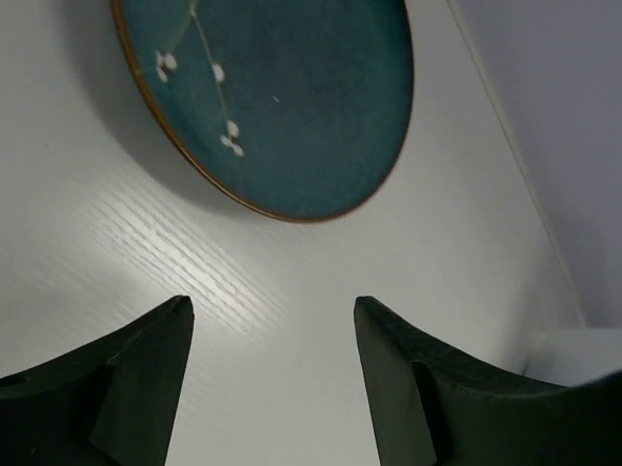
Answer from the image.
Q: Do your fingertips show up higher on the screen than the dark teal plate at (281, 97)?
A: no
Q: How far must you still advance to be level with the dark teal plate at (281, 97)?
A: 5.9 in
